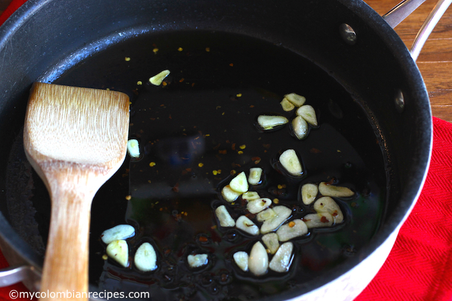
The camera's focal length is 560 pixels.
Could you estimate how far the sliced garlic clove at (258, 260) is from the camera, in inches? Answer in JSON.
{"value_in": 12.6}
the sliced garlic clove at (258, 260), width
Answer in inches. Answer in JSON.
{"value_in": 0.5}
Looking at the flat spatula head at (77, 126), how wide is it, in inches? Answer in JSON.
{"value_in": 2.5}
